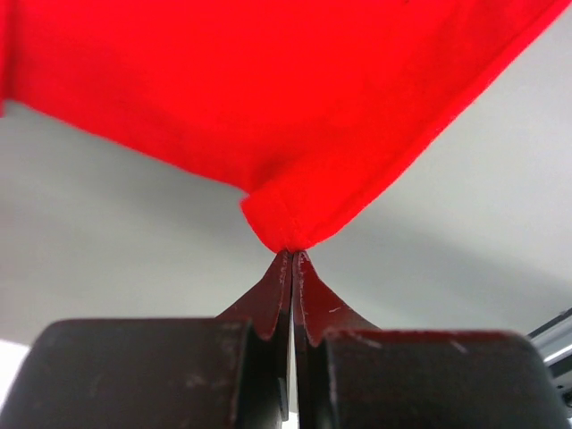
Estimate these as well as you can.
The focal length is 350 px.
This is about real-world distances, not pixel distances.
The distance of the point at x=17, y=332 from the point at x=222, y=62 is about 30 cm.
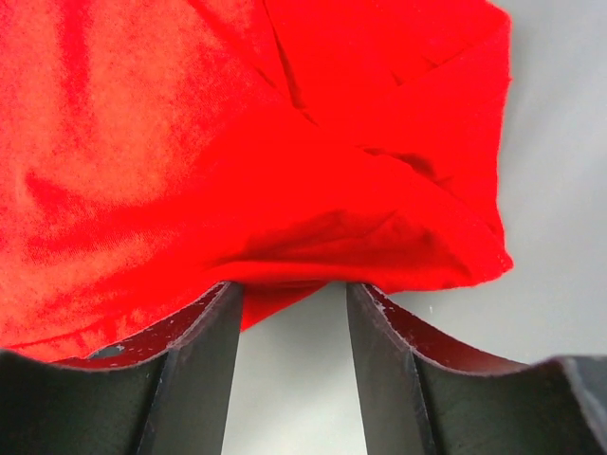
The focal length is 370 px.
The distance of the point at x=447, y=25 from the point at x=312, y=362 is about 14 cm.
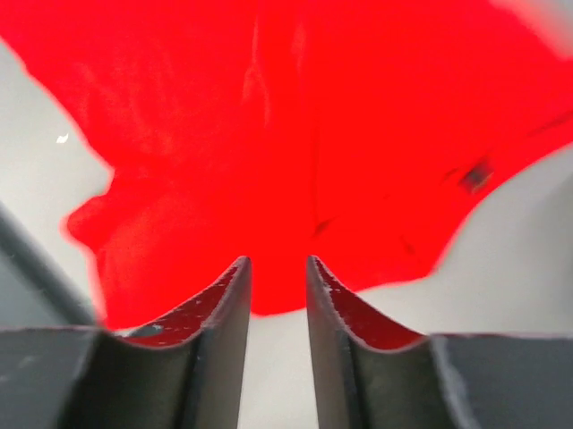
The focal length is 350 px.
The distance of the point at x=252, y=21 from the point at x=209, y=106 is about 8 cm.
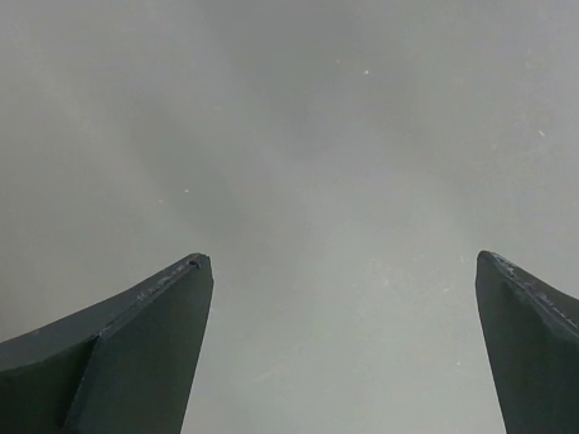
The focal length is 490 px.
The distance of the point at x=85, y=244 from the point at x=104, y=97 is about 8 cm.
